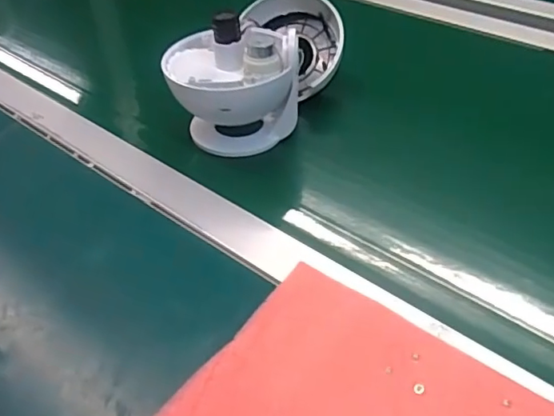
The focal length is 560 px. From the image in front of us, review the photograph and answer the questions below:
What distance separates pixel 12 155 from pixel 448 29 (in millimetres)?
515

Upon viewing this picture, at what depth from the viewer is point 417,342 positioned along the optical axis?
1.112 ft

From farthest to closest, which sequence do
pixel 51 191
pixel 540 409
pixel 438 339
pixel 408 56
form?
pixel 408 56 > pixel 51 191 > pixel 438 339 > pixel 540 409

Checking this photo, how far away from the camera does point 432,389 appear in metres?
0.317

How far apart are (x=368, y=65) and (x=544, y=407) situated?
0.532m

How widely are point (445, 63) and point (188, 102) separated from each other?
1.219 ft

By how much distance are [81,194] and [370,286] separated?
0.865 ft

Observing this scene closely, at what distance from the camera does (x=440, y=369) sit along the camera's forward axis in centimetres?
32.6

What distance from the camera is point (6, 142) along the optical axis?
54.6 cm

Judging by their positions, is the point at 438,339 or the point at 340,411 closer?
the point at 340,411

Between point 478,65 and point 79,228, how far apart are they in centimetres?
50.3

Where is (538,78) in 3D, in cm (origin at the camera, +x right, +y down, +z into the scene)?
(30.5, -15.2, 64.8)

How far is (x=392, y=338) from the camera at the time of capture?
0.342 meters

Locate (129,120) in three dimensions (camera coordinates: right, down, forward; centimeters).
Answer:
(-41.6, -24.6, 157.8)

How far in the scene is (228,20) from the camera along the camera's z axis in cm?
47.3

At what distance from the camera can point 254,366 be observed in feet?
1.092

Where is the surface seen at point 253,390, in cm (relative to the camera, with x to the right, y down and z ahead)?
(-1.3, 10.5, 32.1)

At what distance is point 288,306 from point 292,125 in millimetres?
211

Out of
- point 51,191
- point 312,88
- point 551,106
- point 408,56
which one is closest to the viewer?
point 51,191

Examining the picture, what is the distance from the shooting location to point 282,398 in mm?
317

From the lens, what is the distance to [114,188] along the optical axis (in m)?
0.482

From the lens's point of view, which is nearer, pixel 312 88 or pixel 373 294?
pixel 373 294

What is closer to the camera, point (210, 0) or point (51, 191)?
point (51, 191)
